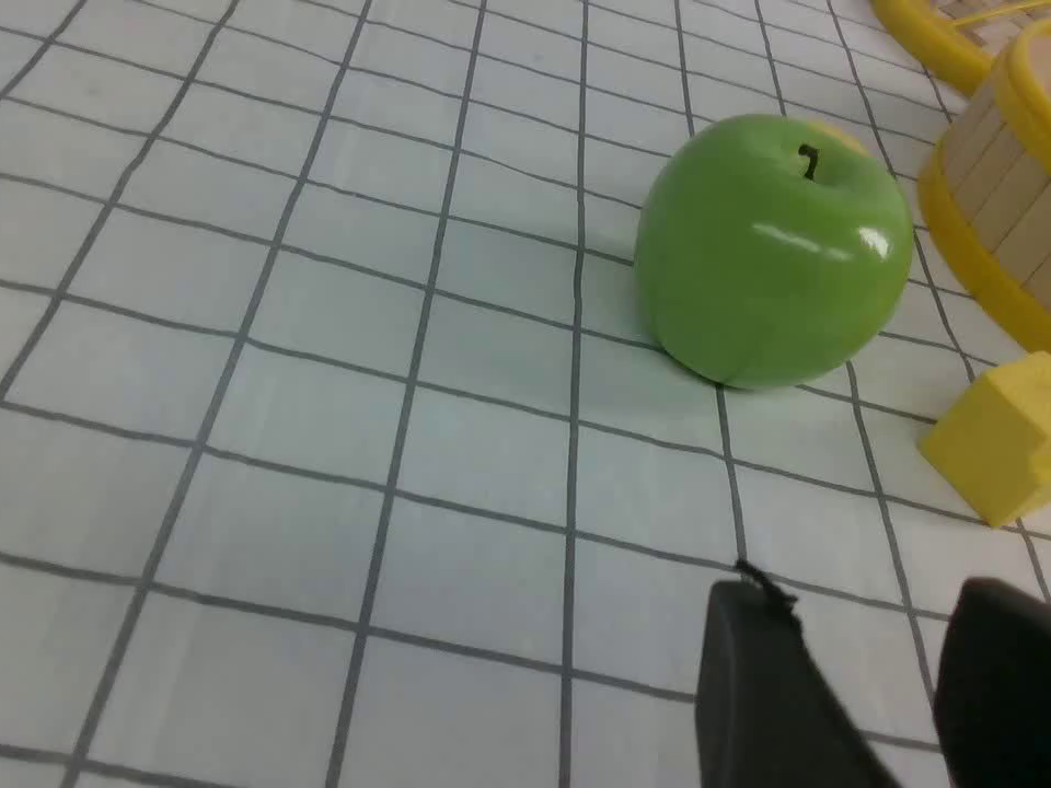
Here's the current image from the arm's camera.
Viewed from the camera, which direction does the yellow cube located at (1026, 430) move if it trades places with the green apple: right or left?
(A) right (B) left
(B) left
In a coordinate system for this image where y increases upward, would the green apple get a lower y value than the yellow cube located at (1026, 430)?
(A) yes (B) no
(B) no
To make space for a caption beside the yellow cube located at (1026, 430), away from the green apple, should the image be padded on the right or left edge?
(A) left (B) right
(B) right
